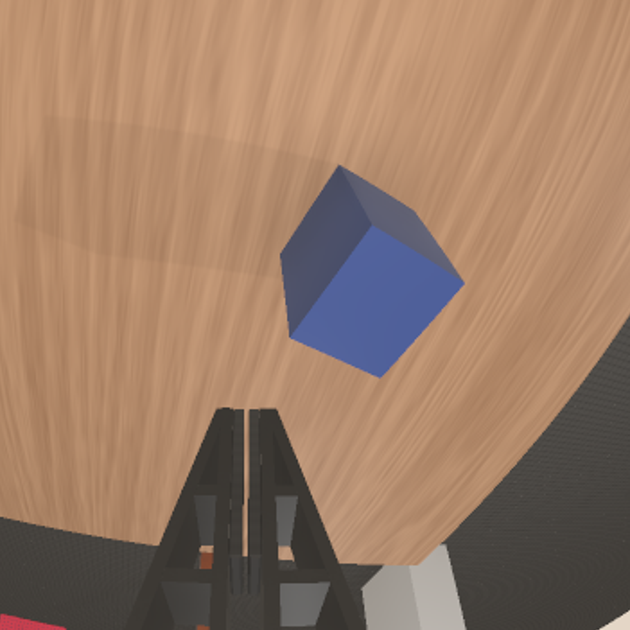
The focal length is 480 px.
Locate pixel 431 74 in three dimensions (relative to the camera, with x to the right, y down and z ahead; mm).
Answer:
(47, -94, 170)

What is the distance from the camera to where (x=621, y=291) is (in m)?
0.241

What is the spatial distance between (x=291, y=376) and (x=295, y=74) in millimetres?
148

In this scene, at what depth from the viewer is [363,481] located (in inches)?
12.30

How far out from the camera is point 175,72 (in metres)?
0.159

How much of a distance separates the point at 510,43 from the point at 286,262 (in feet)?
0.430

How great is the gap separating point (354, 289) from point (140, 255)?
10.2 cm

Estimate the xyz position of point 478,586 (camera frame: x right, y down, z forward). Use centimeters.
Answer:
(94.7, 144.5, 227.2)

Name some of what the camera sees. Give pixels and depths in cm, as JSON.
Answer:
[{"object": "block", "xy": [363, 275], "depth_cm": 15.0}]

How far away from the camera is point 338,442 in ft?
0.935

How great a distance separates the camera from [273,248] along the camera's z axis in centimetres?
20.7

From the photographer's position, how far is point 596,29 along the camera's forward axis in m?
0.160

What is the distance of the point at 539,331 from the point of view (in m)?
0.251

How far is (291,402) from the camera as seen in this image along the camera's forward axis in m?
0.262
